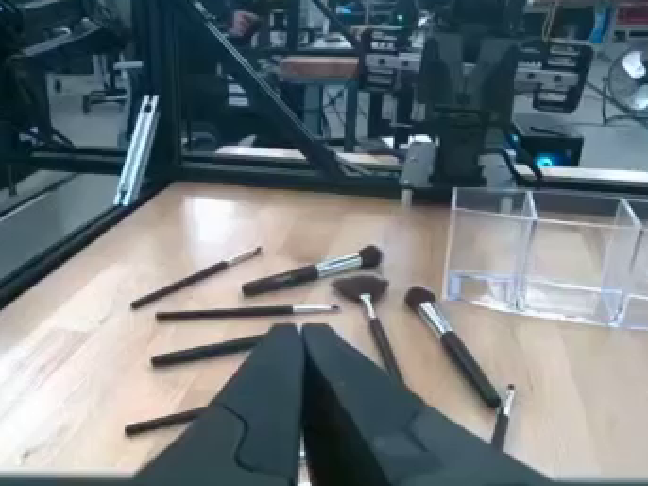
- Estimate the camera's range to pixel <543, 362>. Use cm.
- It's about 42.5 centimetres away.
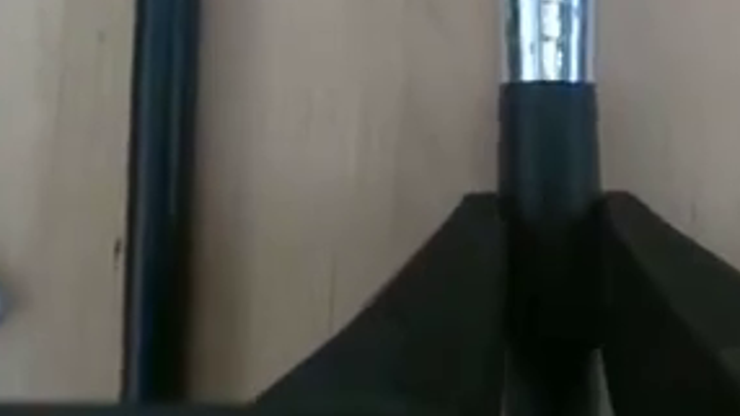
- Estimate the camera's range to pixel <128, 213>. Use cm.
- It's about 11.2 centimetres away.
